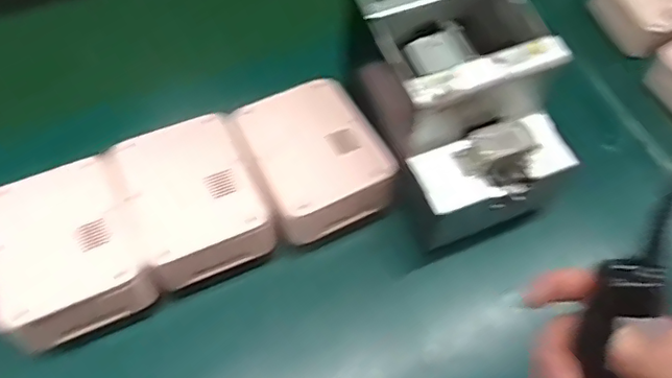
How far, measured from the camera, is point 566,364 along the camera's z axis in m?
0.304

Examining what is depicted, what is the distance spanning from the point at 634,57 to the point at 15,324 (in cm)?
62.1

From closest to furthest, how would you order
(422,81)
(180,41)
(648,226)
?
1. (422,81)
2. (648,226)
3. (180,41)

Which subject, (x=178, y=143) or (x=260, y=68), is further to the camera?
(x=260, y=68)

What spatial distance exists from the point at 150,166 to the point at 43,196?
0.081 meters

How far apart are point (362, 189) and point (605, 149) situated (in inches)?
10.17

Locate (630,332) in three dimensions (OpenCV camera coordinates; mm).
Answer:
(137, 67, 266)

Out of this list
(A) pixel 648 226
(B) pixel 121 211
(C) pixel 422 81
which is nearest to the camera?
(C) pixel 422 81

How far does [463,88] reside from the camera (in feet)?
1.325

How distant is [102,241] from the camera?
441 millimetres

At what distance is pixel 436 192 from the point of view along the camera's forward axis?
44.1 cm

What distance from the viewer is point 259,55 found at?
60.8cm

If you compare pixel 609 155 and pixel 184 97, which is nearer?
pixel 609 155

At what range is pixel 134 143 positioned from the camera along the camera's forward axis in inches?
19.25

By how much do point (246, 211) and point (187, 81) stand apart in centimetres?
22.8

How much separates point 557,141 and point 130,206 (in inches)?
13.36

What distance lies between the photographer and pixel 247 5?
589mm

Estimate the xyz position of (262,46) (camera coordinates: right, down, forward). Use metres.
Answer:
(-0.075, -0.145, 0.604)

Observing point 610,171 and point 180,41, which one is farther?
point 180,41

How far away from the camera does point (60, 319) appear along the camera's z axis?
0.418m

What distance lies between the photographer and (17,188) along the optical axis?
0.459 m

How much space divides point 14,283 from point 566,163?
16.37 inches

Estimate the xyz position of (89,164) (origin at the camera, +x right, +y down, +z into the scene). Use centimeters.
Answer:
(-19.6, -2.0, 47.7)
